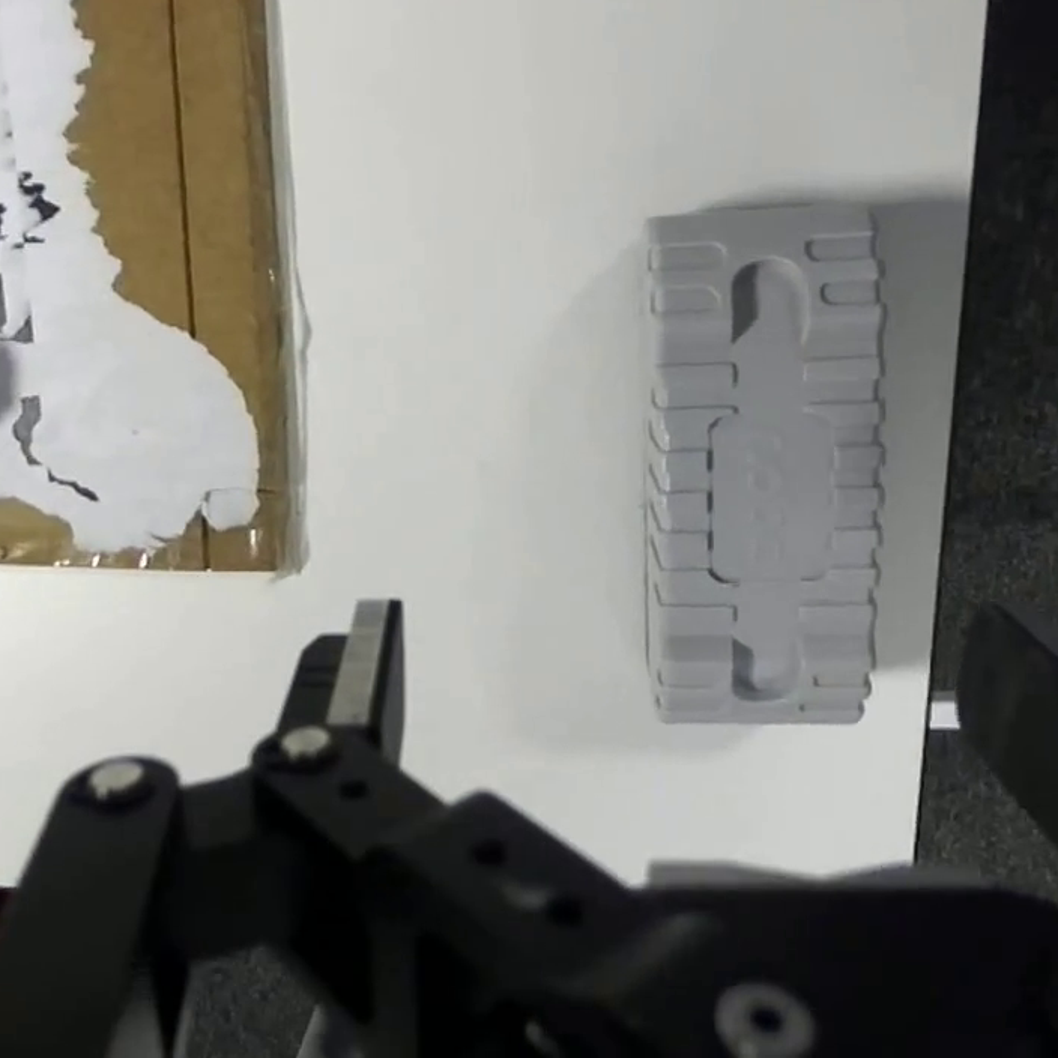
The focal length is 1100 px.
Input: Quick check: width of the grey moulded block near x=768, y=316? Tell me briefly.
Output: Roughly 5.6 centimeters.
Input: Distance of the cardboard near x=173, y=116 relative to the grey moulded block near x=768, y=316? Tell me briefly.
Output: I'd say 17.8 centimeters.
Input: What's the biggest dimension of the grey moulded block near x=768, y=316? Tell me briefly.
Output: My estimate is 13.3 centimeters.
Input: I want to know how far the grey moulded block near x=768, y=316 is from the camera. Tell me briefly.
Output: The depth is 26.3 centimeters.
